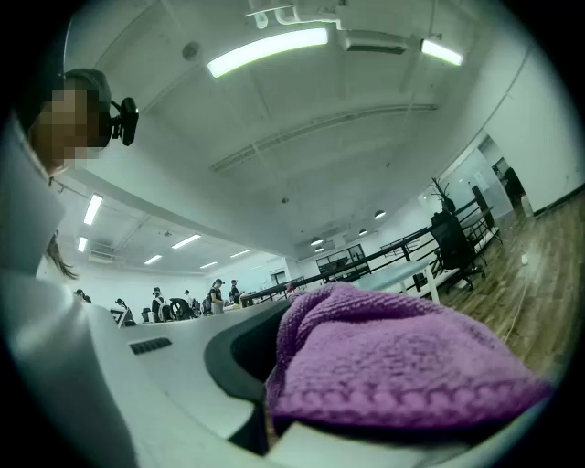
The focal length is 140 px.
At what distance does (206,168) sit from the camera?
2217mm

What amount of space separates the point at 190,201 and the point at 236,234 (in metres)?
1.114

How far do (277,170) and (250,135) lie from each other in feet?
3.848

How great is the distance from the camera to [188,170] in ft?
5.880

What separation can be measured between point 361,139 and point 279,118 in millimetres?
2085

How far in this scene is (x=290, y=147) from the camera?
2656 mm

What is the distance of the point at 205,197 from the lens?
6.707ft

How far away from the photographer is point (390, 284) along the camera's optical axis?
1.134m

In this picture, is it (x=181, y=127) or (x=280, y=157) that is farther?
(x=280, y=157)

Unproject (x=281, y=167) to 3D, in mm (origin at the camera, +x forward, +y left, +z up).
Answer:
(3104, 244, 1507)

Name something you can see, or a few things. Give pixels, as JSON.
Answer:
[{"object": "cloth", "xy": [392, 366]}]

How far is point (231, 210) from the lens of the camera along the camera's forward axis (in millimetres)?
2730

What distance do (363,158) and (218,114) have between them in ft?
11.700

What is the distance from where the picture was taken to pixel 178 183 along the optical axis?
156.2 centimetres

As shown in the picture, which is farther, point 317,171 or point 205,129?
point 317,171

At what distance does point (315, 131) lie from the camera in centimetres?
223.6

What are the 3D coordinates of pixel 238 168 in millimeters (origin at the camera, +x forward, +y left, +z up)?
(2768, 1187, 1372)
